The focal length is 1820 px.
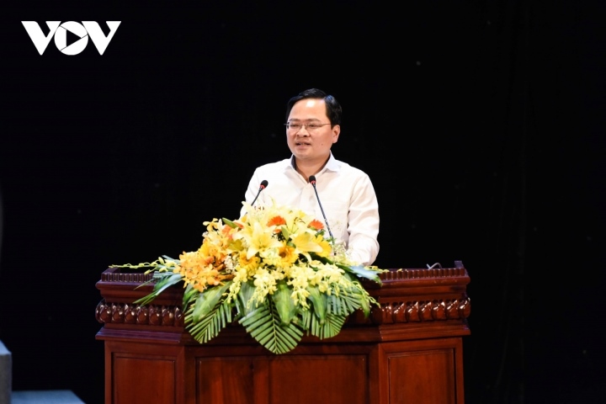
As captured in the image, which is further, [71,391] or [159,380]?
[71,391]

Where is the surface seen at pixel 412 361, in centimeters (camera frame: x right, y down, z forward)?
(30, 44, 500)

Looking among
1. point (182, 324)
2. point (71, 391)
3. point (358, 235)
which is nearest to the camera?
point (182, 324)

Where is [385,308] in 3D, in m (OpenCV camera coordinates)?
(0.22, 0.29, 4.88)

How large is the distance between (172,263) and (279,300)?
67cm

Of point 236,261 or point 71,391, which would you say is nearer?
point 236,261

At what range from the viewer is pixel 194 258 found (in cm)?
475

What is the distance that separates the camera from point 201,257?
479 centimetres

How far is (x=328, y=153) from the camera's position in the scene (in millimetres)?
7391

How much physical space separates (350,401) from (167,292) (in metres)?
0.57

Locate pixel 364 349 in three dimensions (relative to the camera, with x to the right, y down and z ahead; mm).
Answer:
(167, 398, 4895)

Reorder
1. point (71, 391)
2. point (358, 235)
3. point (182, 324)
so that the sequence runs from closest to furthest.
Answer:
point (182, 324) < point (358, 235) < point (71, 391)

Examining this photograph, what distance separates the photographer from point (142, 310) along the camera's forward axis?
16.3ft

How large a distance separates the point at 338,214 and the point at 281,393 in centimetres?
242

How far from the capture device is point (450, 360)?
515 centimetres

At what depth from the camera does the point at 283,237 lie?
487 cm

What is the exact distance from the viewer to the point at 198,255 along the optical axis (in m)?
4.79

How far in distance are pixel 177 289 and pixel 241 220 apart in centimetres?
27

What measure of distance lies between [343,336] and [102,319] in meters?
0.73

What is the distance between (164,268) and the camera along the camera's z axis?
16.6 feet

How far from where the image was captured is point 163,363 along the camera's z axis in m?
4.90

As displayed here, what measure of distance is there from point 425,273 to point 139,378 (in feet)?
2.76

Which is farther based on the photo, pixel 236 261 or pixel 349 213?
pixel 349 213
